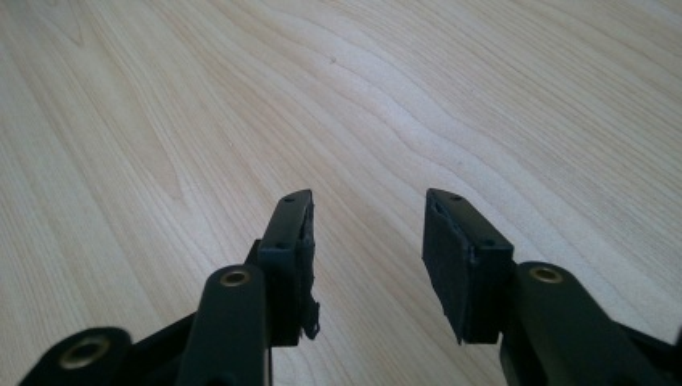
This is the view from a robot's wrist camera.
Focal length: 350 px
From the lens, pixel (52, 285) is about 17.6cm away.
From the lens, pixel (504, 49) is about 18.6cm away.
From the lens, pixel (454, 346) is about 14.5cm away.
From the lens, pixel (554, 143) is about 16.6cm away.
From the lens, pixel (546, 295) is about 6.3cm away.
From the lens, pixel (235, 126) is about 19.2cm away.
